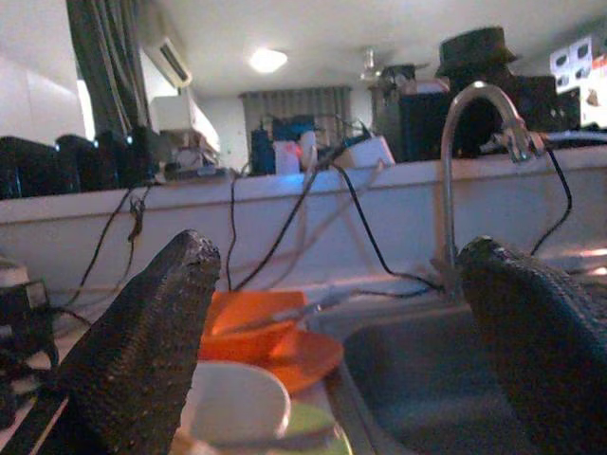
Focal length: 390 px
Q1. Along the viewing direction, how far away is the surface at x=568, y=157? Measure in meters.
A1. About 0.682 meters from the camera.

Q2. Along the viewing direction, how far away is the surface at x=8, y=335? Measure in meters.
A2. About 0.530 meters from the camera.

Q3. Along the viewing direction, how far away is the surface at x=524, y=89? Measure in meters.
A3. About 0.739 meters from the camera.

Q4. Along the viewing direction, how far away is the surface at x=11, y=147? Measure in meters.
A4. About 0.635 meters from the camera.

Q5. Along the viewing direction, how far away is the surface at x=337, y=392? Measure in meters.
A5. About 0.397 meters from the camera.

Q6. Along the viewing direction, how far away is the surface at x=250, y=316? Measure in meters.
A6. About 0.555 meters from the camera.

